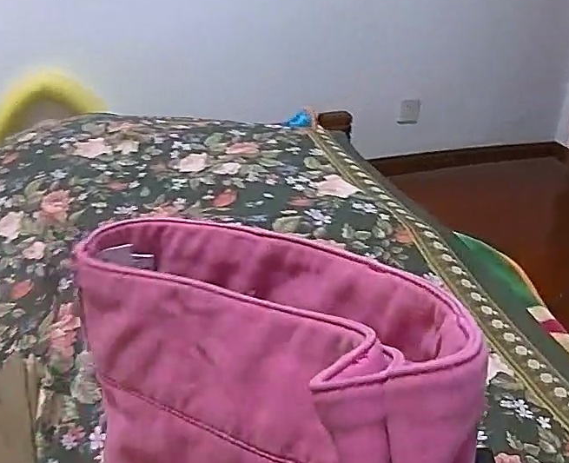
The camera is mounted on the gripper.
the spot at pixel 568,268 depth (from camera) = 151.4 centimeters.
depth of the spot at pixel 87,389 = 39.1 centimeters.
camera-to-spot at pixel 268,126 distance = 78.5 centimeters.
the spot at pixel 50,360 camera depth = 39.5 centimeters.
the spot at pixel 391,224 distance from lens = 55.5 centimeters.
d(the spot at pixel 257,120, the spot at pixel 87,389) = 144.9 centimeters.
